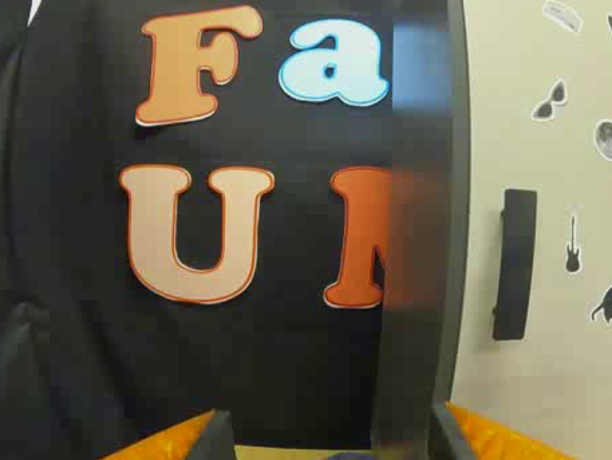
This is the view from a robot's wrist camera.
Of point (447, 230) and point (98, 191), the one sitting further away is point (98, 191).
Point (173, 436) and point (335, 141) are 78cm apart.
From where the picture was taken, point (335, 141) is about 85cm away.
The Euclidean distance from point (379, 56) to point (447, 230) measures 65cm.
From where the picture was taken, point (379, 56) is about 86cm away.
